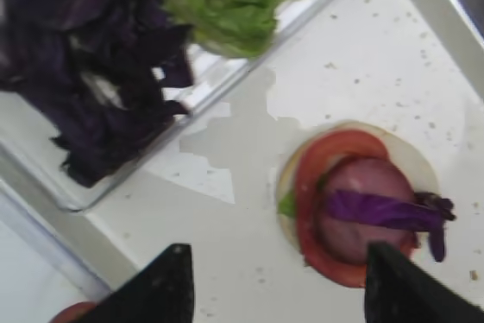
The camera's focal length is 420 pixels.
In this image, the meat patty at (x=348, y=233) sits on the gripper's right.
Projected onto the approach axis, the distance from the fingertips to the meat patty at (x=348, y=233) comes to 0.10 meters.
